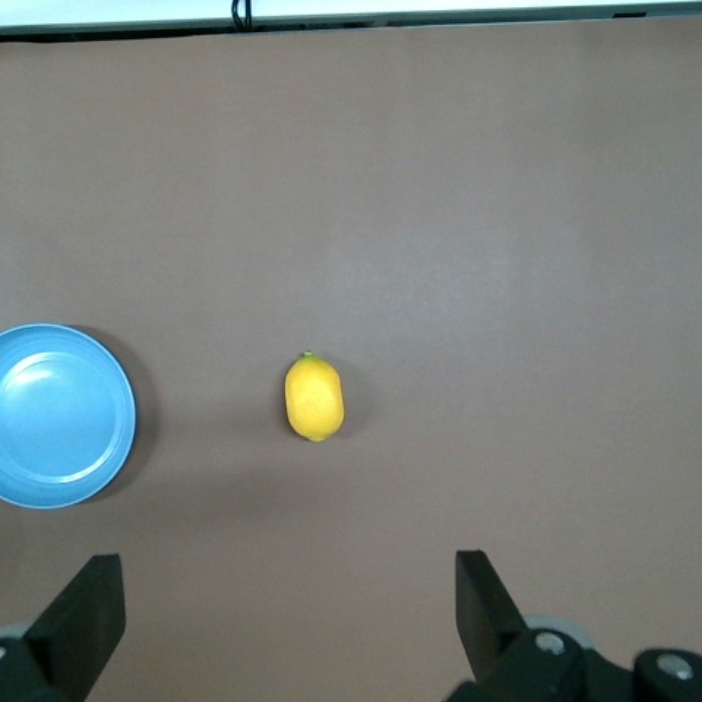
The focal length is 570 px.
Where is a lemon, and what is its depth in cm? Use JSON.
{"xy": [313, 397], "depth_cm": 56.3}
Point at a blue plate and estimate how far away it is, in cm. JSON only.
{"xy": [41, 417], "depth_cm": 61.4}
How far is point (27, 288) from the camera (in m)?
0.62
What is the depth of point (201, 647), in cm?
62.7
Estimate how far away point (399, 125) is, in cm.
62.0
